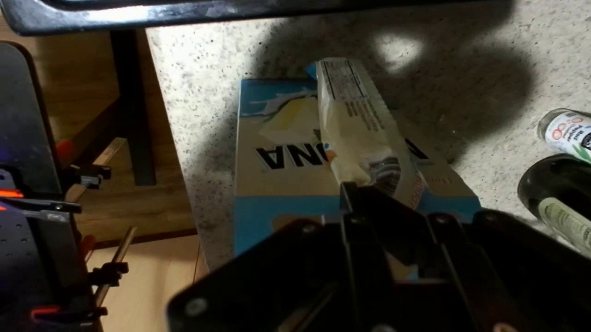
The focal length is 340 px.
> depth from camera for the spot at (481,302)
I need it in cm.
7.7 cm
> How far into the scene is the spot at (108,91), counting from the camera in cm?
116.6 cm
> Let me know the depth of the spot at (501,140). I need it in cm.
43.5 cm
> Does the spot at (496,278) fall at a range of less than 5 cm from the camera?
no
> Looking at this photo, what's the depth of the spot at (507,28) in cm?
36.8 cm
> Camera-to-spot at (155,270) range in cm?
124.0 cm
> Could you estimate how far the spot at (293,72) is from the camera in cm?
35.7 cm
